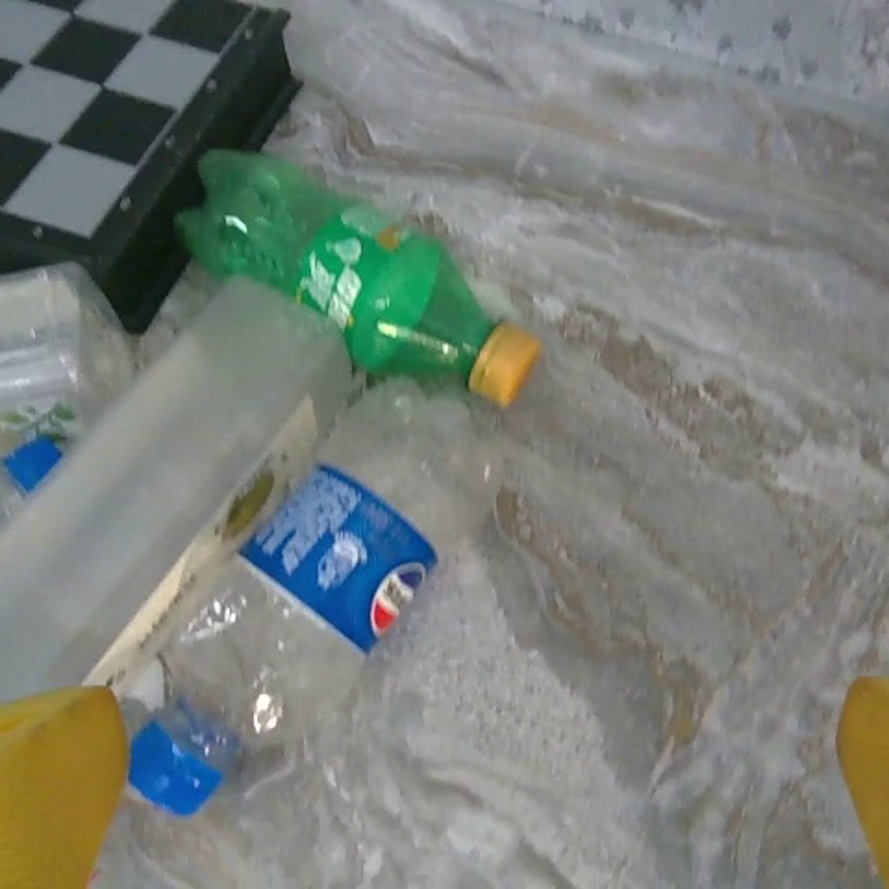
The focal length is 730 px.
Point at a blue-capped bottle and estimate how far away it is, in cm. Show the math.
Location: (402, 486)
Endpoints: (152, 799), (462, 400)
Apparent span = √((462 - 152)² + (799 - 400)²) = 505 px
Physical span ≈ 15.9 cm
Distance = focal length · physical span / apparent span = 730 · 15.9 / 505 = 23.0 cm
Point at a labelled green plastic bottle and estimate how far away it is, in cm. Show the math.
Location: (271, 223)
Endpoints: (206, 202), (529, 372)
Apparent span = √((529 - 206)² + (372 - 202)²) = 365 px
Physical span ≈ 14.8 cm
Distance = focal length · physical span / apparent span = 730 · 14.8 / 365 = 29.6 cm
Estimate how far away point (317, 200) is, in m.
0.289
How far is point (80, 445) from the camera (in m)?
0.245
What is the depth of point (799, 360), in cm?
33.8
